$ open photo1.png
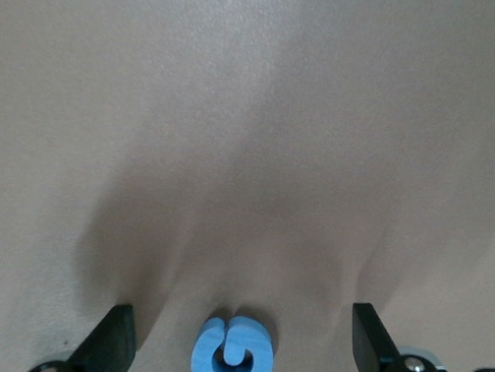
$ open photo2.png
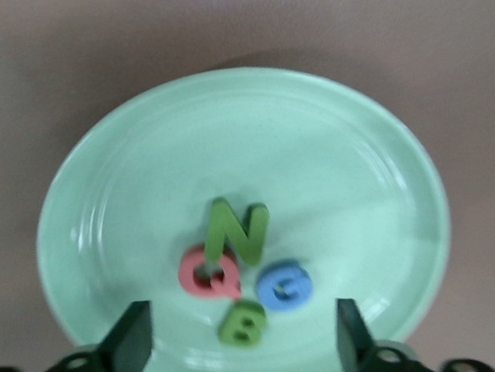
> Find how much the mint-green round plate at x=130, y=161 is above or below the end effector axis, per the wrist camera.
Looks like 2.5 in up.
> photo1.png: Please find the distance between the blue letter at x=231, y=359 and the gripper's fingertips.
0.9 in.
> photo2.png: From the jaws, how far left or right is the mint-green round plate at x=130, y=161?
I'd say 2.1 in left.
